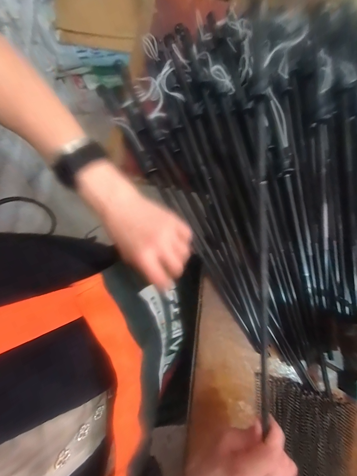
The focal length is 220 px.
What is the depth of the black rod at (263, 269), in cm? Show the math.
Edge pixels: (263, 105), (265, 438)
Physical size ~ 38.2 cm
Apparent size = sqrt((265 - 263)**2 + (438 - 105)**2) = 333 px
Depth = focal length * physical size / apparent size = 220 * 38.2 / 333 = 25.2 cm
